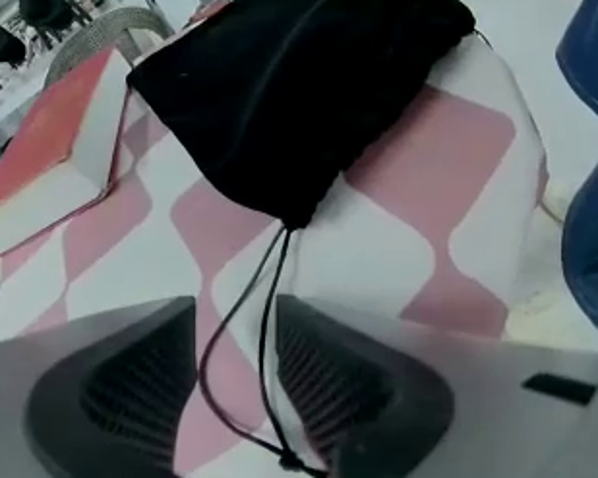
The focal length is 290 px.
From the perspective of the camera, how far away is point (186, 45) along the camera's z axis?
27.8 cm

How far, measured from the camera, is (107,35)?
747 mm

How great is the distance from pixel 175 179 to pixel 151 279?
0.233 feet

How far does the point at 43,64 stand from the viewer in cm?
79.6

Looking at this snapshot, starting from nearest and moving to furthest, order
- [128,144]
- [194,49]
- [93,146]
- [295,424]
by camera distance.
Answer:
[295,424]
[93,146]
[128,144]
[194,49]

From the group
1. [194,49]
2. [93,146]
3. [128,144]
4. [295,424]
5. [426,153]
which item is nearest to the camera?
[295,424]

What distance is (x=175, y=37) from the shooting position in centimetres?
32.4

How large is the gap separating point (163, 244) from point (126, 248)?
29 mm

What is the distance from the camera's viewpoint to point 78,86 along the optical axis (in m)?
0.233

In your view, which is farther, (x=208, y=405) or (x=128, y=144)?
(x=128, y=144)

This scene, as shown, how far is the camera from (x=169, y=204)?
0.561ft

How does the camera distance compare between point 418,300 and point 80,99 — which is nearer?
point 418,300

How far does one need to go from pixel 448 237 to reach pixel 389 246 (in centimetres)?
2.6

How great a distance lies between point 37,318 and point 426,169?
0.840 ft

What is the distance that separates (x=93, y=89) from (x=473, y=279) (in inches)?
12.59

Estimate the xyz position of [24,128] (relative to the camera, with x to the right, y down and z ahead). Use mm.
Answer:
(-330, -116, 237)

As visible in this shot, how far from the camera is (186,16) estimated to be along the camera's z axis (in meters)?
1.206

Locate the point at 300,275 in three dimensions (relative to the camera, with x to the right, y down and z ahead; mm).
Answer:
(1, 17, 136)

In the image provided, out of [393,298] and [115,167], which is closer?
[393,298]

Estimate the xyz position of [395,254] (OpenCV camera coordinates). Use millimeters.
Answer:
(42, 8, 131)

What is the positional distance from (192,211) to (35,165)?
14.6cm

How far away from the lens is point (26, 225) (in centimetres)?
18.3

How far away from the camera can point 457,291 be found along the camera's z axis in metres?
0.119
